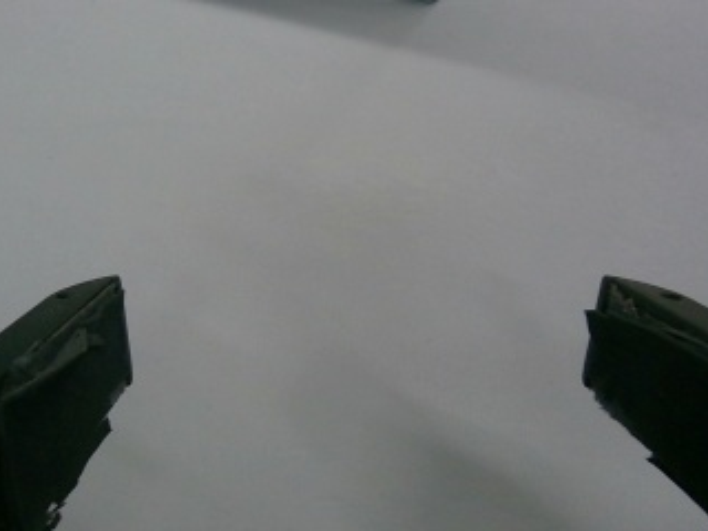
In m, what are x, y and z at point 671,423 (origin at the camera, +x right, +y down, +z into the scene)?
(0.048, 0.024, 0.077)

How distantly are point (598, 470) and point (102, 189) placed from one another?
19.1cm

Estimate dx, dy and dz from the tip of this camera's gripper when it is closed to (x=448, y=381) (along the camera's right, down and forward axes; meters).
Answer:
(0.028, 0.028, 0.031)

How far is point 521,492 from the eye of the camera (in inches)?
5.04

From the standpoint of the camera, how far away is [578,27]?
0.24 meters

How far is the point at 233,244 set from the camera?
6.69 inches

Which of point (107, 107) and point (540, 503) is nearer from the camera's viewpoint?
point (540, 503)

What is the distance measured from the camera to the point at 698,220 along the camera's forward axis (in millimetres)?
178

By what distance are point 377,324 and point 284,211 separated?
5.7 centimetres

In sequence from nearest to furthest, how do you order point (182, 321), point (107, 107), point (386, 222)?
point (182, 321) → point (386, 222) → point (107, 107)

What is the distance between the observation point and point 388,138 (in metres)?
0.20

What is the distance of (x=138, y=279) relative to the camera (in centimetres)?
16.1

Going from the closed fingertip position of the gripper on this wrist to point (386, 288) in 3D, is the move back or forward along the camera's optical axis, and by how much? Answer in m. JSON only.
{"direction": "forward", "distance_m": 0.048}

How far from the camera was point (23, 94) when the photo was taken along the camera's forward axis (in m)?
0.21

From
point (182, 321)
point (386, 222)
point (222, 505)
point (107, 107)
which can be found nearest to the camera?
point (222, 505)

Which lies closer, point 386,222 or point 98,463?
point 98,463

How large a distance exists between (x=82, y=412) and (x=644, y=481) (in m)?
0.14

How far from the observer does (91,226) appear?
0.565 ft

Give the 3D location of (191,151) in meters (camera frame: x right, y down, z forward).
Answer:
(-0.068, -0.047, 0.195)

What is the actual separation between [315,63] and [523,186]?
0.11 meters

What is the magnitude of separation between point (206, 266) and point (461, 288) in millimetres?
87

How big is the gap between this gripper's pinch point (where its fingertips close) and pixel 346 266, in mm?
53

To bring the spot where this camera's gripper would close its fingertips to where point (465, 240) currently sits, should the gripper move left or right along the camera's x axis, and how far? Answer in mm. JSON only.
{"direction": "right", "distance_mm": 40}

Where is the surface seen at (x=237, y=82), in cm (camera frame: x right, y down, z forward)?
(-5.4, -8.5, 21.9)

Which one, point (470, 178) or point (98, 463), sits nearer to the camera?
point (98, 463)

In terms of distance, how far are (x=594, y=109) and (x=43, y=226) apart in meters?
0.23

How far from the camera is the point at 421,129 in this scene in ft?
0.67
